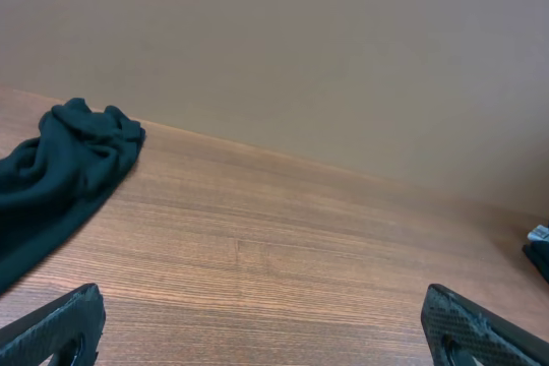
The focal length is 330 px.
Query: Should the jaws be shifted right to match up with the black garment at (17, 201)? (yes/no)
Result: No
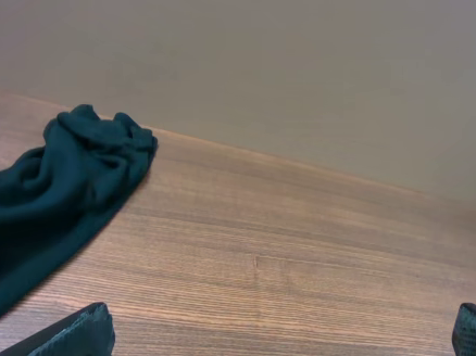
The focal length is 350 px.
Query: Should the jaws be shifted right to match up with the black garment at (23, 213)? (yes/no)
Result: No
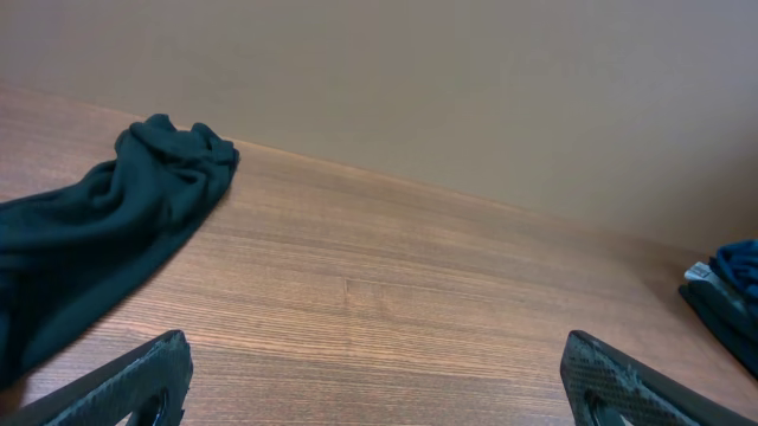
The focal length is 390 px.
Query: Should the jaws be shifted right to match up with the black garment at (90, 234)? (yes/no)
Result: No
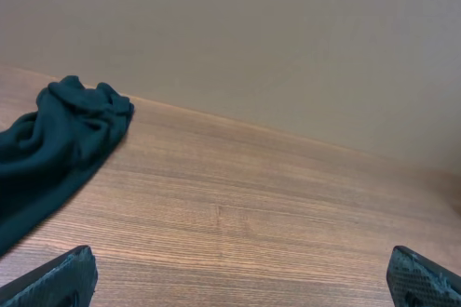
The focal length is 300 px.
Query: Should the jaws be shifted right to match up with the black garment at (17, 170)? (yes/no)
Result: No
